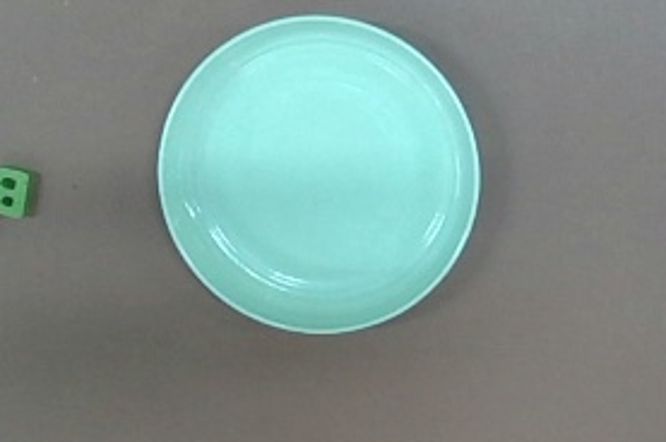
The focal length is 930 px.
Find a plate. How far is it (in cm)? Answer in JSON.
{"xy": [318, 171], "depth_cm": 59.5}
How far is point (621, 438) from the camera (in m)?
0.63
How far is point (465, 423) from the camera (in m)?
0.63
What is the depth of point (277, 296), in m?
0.60
